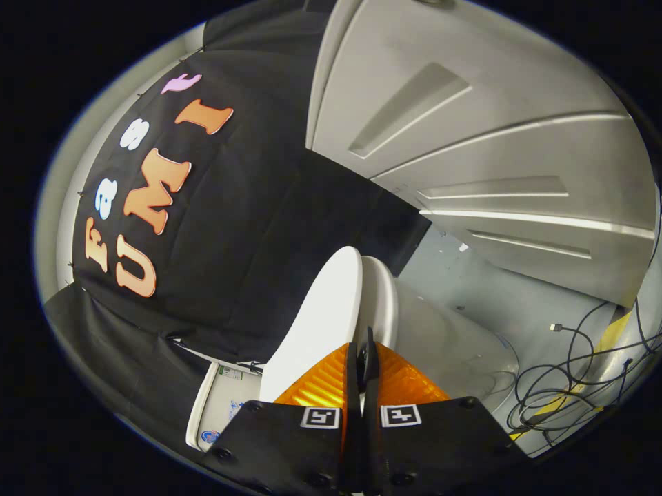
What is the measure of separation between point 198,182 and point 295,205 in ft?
1.353

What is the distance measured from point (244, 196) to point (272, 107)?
43.0cm

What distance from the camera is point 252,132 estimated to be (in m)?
0.727

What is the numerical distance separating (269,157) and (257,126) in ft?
0.548

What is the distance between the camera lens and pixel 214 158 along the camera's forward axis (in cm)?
72.6

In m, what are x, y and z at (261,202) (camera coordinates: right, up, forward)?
(-0.263, 0.191, 0.799)

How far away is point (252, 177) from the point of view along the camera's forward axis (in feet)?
2.530

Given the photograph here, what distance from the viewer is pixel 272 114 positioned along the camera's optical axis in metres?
0.722

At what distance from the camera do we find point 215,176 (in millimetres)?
740

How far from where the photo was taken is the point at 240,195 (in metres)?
0.776

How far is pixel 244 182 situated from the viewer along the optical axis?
2.523 feet

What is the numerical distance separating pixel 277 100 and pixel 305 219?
59.3 cm

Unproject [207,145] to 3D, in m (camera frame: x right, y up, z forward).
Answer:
(-0.501, 0.462, 0.706)

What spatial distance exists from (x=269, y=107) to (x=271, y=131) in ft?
0.446

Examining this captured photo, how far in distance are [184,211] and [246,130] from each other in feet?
1.384

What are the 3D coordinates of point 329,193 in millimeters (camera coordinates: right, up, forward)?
(-8, 236, 840)

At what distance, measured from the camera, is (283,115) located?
0.733 m

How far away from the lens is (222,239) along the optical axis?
0.795 metres
